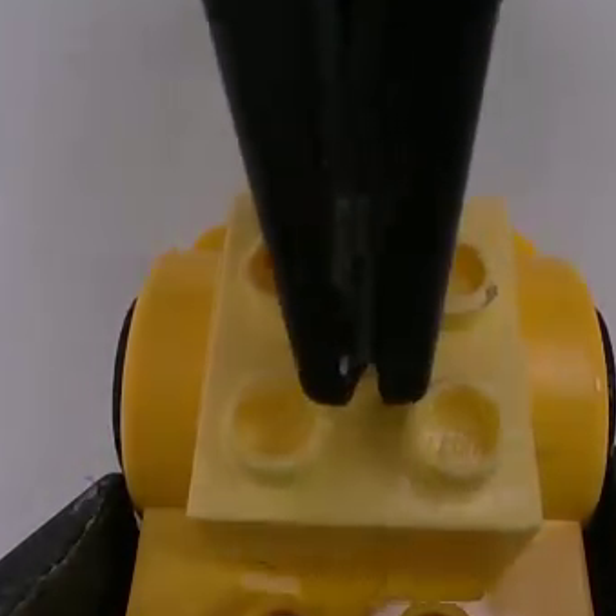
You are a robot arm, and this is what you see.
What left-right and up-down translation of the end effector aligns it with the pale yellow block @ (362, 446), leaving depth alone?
You'd go 2mm right and 26mm up.
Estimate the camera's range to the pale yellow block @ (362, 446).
It's 69mm away.
